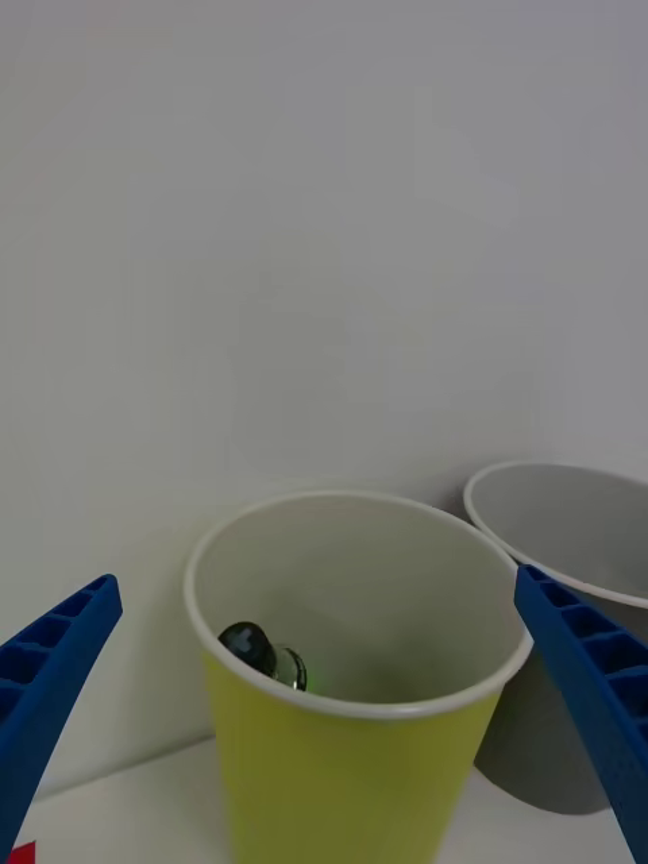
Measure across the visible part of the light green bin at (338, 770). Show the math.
True size ≈ 15.4 cm
Edge pixels: (207, 677), (510, 677)
Size in the image = 510 − 207 = 303 px
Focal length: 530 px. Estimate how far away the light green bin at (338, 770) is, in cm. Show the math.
Depth = focal length × true size ÷ size in the image = 530 × 15.4 ÷ 303 = 26.9 cm
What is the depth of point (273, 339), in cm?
35.5
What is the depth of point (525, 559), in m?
0.354
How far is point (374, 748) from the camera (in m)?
0.251
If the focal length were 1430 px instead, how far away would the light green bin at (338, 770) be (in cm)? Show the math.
Depth = focal length × true size ÷ size in the image = 1430 × 15.4 ÷ 303 = 72.7 cm
